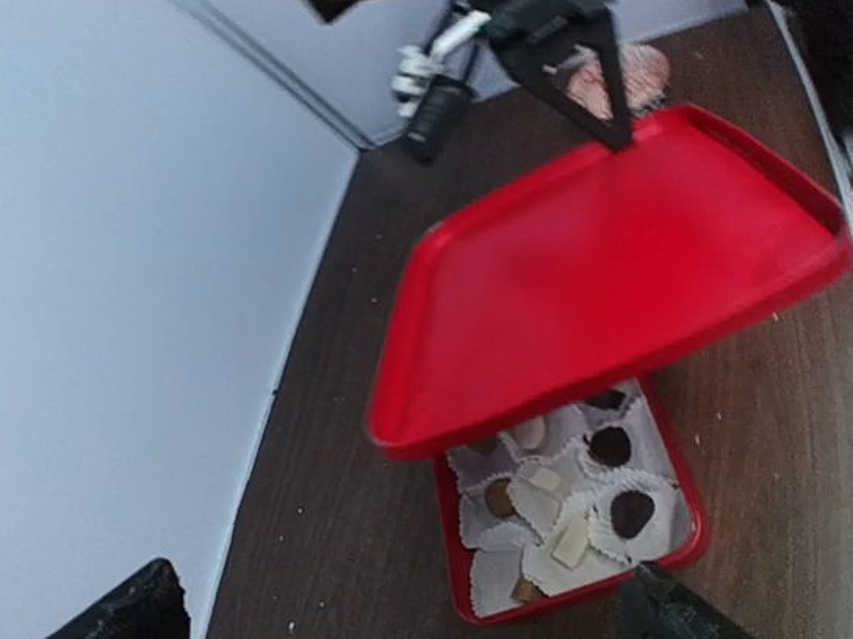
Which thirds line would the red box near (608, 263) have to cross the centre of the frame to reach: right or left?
left

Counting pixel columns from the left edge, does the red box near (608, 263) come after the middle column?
yes

